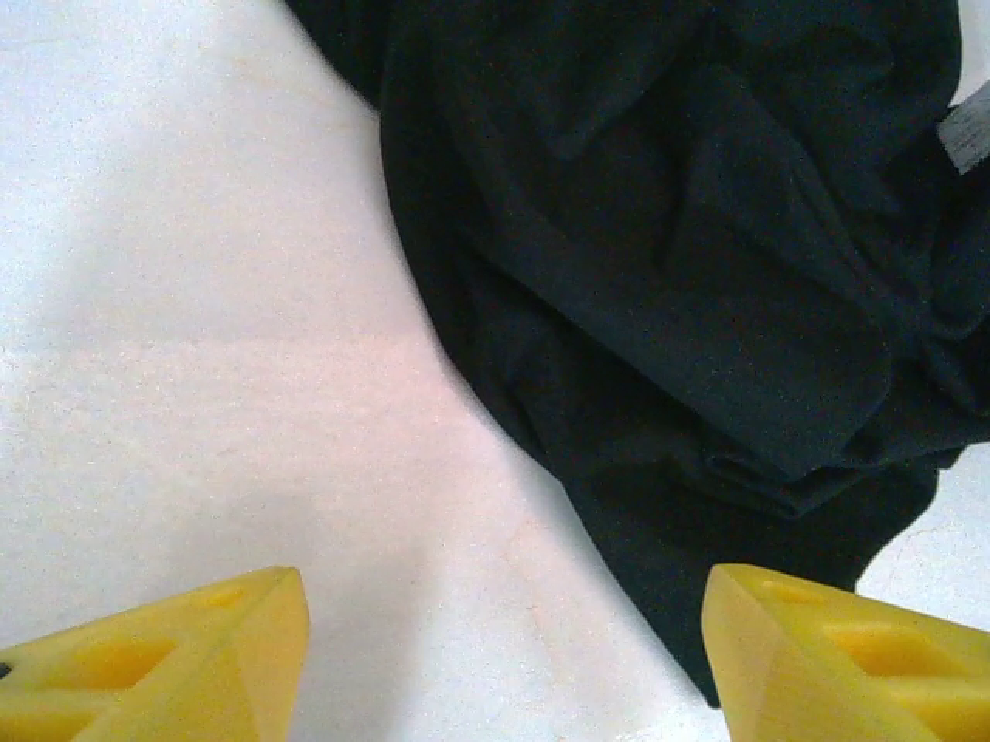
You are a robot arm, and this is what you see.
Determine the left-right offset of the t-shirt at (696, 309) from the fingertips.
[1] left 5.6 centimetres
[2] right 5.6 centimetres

[2] right 5.6 centimetres

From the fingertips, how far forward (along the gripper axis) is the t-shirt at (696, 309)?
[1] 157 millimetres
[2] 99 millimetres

[2] 99 millimetres

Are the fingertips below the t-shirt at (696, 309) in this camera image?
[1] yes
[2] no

[1] yes

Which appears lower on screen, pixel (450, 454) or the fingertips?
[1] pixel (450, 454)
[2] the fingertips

[2] the fingertips

